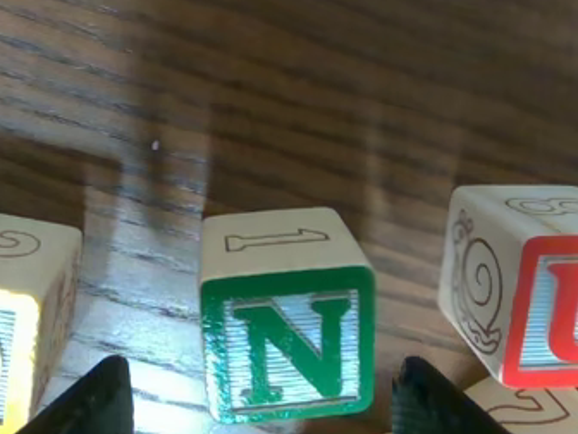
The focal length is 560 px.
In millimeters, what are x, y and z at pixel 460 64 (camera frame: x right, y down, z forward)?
(35, -31, 115)

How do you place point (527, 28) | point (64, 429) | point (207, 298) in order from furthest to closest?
point (527, 28)
point (207, 298)
point (64, 429)

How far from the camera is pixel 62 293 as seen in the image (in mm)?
103

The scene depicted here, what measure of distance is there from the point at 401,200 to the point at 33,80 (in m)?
0.080

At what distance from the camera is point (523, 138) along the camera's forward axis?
0.400 feet

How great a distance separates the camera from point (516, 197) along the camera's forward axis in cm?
11.6

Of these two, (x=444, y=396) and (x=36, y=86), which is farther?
(x=36, y=86)

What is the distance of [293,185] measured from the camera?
0.119 meters

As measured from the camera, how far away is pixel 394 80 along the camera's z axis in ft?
0.374

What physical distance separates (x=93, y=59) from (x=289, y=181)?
0.046 meters

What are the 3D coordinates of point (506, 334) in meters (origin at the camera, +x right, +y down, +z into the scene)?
(0.038, 0.021, 0.102)

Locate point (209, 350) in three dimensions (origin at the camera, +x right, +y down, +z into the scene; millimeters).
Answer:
(-13, 22, 94)

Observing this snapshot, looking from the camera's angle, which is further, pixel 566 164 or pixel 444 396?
pixel 566 164

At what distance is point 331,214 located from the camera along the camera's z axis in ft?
0.380

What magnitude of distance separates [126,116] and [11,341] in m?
0.047

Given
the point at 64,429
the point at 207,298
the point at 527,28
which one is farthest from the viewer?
the point at 527,28

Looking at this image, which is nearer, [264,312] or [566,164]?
[264,312]

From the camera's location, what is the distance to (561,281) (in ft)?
0.324

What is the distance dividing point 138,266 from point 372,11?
7.2cm

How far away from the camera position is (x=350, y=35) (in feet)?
0.360

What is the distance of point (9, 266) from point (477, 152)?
0.095 metres

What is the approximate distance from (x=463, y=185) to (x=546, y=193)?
16 mm

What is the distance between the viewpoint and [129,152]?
0.367 feet
